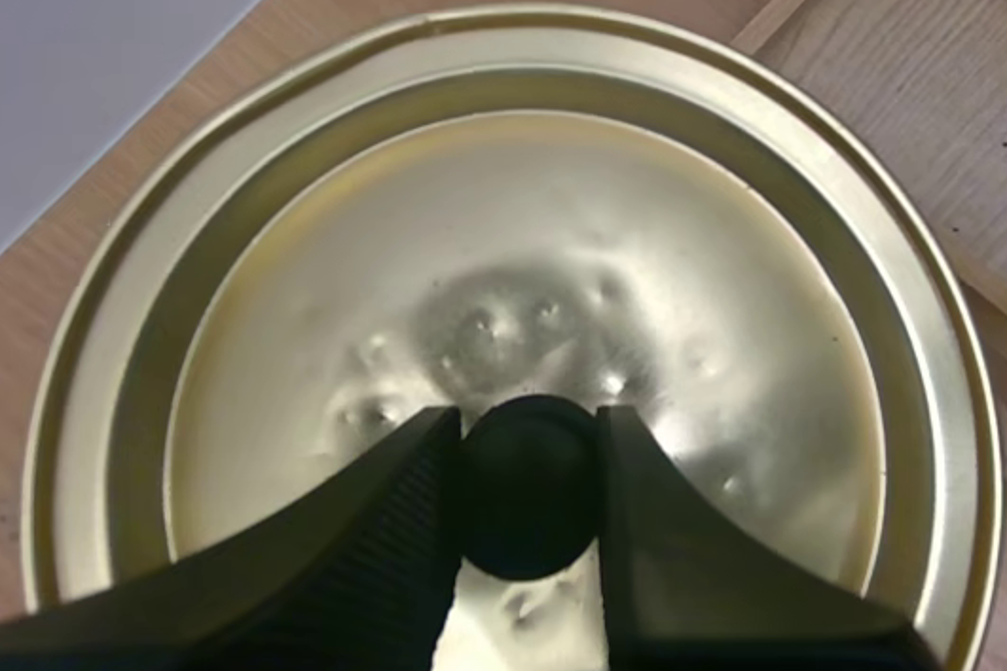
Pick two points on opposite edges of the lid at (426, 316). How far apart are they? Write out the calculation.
Actual span ≈ 16.4 cm
Edge pixels: (80, 287), (981, 365)
Span in the image = √((981 − 80)² + (365 − 287)²) = 904 px
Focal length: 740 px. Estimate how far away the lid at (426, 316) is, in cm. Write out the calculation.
Distance = focal length × actual span ÷ span in the image = 740 × 16.4 ÷ 904 = 13.4 cm
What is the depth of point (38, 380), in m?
0.25
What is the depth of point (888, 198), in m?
0.14
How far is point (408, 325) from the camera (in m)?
0.14
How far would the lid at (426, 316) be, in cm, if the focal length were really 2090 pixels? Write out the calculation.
Distance = focal length × actual span ÷ span in the image = 2090 × 16.4 ÷ 904 = 37.9 cm
